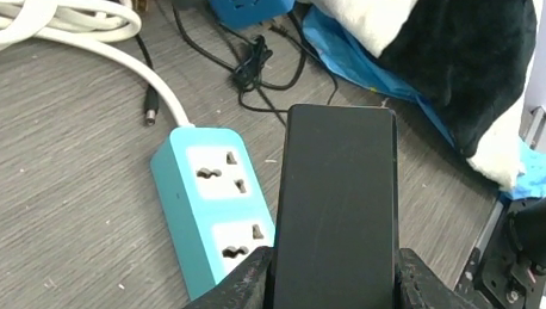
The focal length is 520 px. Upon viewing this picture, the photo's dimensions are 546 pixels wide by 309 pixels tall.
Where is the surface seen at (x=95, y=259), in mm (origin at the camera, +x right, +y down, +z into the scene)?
(-89, 54, 272)

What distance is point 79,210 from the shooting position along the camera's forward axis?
283 millimetres

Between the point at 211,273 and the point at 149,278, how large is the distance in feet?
0.121

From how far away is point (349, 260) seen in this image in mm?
114

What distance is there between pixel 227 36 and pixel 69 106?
15.1cm

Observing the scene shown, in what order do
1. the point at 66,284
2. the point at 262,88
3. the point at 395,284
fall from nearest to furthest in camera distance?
the point at 395,284 → the point at 66,284 → the point at 262,88

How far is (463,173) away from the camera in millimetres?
505

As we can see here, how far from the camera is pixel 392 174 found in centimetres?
12.5

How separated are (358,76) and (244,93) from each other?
137 mm

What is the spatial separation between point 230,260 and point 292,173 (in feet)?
0.527

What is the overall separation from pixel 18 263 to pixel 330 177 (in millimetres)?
190

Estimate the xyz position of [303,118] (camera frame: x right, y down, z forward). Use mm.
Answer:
(8, -9, 136)

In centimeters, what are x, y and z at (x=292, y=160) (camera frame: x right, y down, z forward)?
(0.5, 0.2, 12.9)

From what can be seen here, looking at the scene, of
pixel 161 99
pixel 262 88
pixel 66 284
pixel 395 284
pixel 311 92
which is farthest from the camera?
pixel 311 92

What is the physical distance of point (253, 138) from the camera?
37.8 centimetres

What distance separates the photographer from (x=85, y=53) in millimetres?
343

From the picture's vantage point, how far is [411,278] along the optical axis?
0.107 m

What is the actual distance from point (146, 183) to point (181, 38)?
0.433 feet

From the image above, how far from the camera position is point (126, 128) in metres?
0.327

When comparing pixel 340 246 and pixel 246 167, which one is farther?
pixel 246 167

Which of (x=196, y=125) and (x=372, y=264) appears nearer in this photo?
(x=372, y=264)

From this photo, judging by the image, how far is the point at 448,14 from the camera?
0.437 metres

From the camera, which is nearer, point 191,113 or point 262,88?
point 191,113
